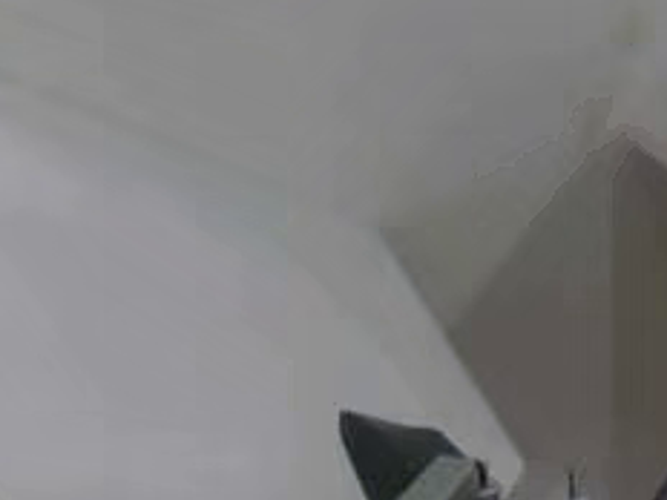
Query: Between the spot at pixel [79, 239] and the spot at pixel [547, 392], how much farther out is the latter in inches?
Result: 16.2 inches
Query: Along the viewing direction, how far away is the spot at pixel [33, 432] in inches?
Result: 12.4 inches
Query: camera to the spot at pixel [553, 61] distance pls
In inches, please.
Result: 30.1 inches
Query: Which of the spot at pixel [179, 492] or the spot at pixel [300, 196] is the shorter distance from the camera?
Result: the spot at pixel [179, 492]
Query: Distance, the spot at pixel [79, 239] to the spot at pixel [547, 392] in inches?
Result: 20.8 inches
